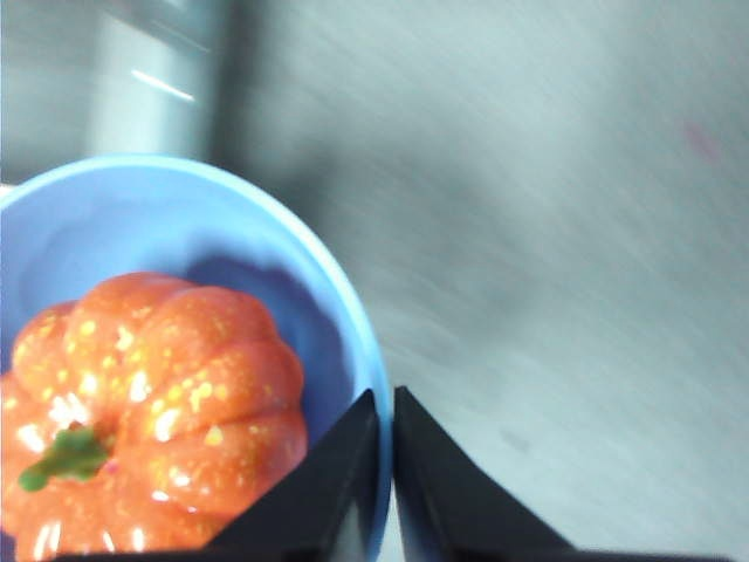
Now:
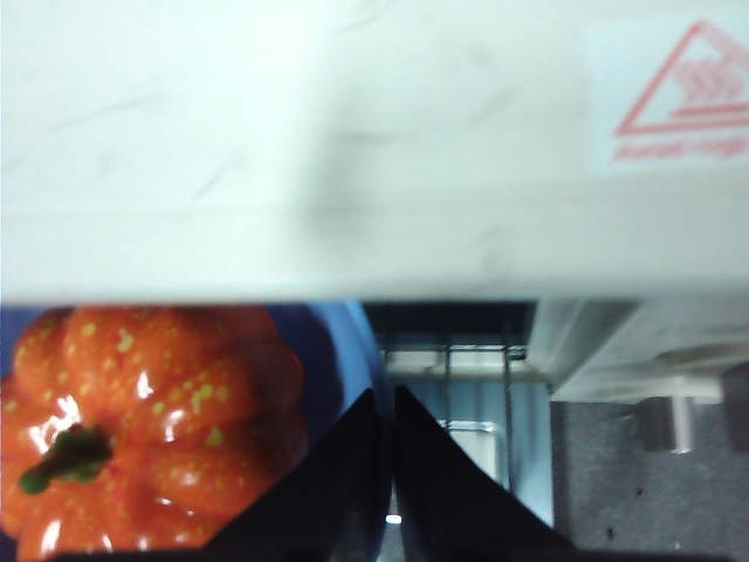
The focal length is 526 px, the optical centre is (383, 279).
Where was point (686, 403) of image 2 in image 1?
out of view
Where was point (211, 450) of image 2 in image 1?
moved
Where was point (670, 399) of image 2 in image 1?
out of view
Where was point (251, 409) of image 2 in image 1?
moved
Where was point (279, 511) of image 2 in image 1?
on the gripper
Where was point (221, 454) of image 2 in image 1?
moved
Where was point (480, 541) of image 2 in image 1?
on the gripper
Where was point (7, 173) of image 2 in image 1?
out of view
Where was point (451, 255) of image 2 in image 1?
out of view
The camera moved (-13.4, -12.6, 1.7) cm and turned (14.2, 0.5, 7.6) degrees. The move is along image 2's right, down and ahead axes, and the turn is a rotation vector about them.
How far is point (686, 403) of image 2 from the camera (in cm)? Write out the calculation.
Same point in image 1: out of view, so can't triangulate
Depth ≈ 15.3 cm
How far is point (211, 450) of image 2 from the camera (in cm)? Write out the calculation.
Same point in image 1: it moved, so can't triangulate
Depth ≈ 10.9 cm
